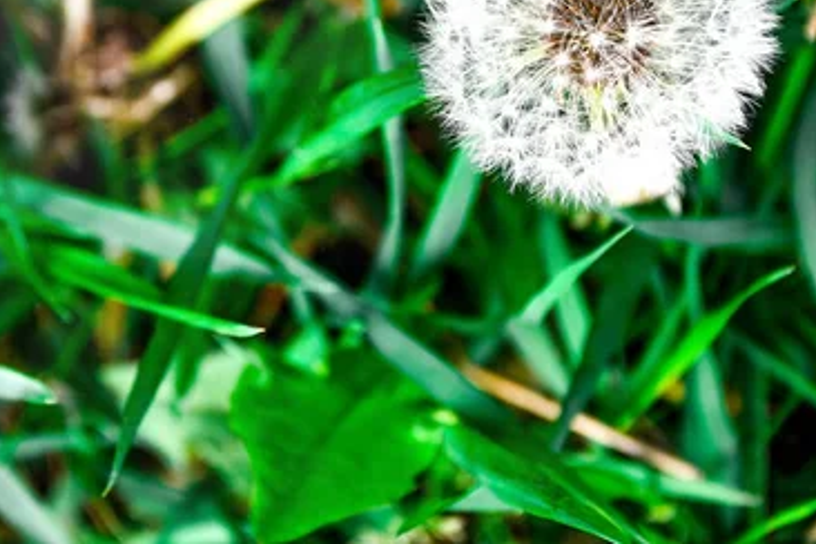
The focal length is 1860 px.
Comparing the dandelion seed located at <596, 30> and the yellowish dry stalk located at <578, 424>, the more distant object is the yellowish dry stalk.
In the real scene, the yellowish dry stalk located at <578, 424> and the dandelion seed located at <596, 30> are separated by 2.7 in, point to point.
